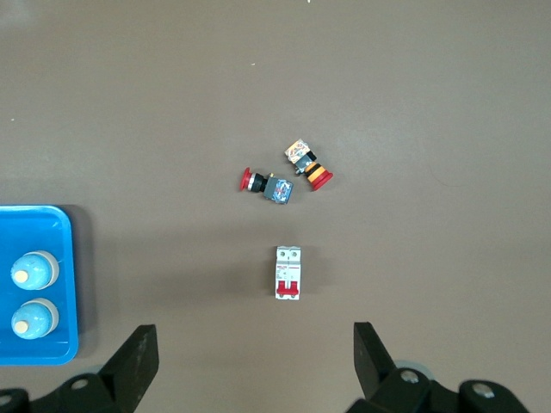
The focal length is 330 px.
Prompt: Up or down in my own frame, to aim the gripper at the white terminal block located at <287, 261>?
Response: down

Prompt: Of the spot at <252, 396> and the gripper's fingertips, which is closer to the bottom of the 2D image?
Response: the spot at <252, 396>

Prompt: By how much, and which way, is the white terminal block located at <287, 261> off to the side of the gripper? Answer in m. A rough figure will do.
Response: right by 0.03

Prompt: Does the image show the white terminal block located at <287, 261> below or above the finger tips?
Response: above

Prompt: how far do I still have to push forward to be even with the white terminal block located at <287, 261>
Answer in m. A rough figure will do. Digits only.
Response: 0.32

